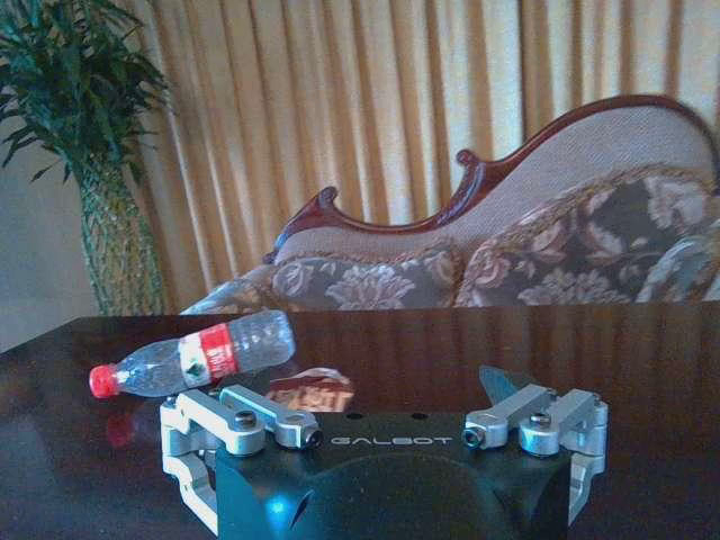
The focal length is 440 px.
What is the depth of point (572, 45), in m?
1.920
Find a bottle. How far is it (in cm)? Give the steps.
Position in the image: (163, 368)
Edges: (91, 388), (292, 331)
Span in pixels = √((292 − 91)² + (388 − 331)²) = 209 px
Physical span ≈ 20.8 cm
Distance from the camera = focal length × physical span / span in pixels = 440 × 20.8 / 209 = 43.8 cm
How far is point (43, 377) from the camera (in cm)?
56.2
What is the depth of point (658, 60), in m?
1.862
